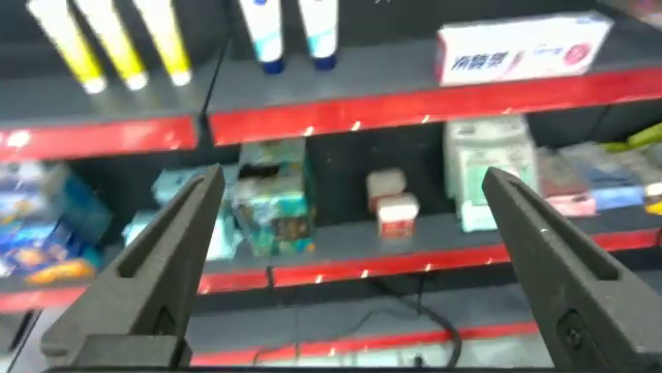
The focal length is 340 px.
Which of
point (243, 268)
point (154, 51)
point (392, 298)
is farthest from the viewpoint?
point (392, 298)

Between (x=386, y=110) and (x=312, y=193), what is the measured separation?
0.357 meters

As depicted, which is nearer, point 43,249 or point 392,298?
point 43,249

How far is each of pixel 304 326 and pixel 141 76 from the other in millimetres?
771

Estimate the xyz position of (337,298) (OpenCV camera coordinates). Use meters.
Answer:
(0.018, 0.329, 1.023)

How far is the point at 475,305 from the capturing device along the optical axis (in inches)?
39.46

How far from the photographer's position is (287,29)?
2.007 feet

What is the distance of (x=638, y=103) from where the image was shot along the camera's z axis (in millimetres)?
821

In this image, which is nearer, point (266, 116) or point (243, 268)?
point (266, 116)

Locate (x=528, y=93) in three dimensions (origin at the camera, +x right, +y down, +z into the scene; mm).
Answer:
(260, -128, 445)

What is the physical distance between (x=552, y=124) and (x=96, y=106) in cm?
95.5

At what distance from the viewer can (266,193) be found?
608 mm

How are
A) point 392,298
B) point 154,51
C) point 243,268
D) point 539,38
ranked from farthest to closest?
point 392,298
point 243,268
point 154,51
point 539,38

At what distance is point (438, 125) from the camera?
0.809m

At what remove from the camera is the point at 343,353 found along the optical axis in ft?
3.285

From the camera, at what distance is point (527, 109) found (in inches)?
17.72

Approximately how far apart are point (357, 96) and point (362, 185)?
17.14 inches

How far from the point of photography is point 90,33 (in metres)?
0.632

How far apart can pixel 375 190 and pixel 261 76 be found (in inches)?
14.52

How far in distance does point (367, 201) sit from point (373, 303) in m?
0.370

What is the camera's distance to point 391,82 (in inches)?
17.75

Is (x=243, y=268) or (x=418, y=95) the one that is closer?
(x=418, y=95)

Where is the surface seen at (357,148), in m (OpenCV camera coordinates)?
(0.063, -0.102, 0.828)
